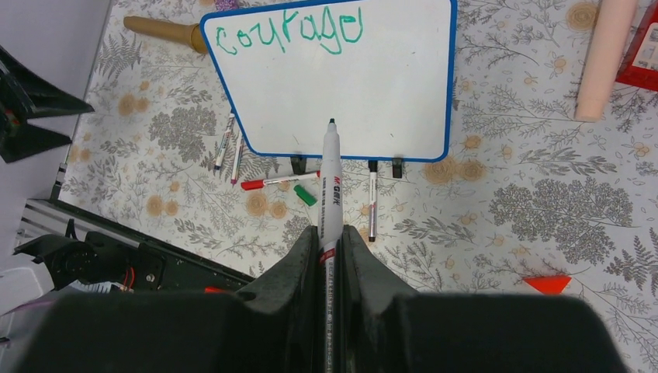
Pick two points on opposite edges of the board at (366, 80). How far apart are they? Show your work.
Physical size: about 29.9 cm
Edges: (220, 80), (451, 80)
Size in pixels = 451 - 220 = 231 px
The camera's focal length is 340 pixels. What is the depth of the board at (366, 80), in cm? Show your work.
Distance = focal length * physical size / size in pixels = 340 * 29.9 / 231 = 44.0 cm
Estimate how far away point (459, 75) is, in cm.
47.2
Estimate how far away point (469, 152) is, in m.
0.458
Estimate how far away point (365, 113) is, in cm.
43.7
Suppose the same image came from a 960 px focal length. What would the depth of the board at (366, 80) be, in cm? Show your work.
Distance = focal length * physical size / size in pixels = 960 * 29.9 / 231 = 124.3 cm
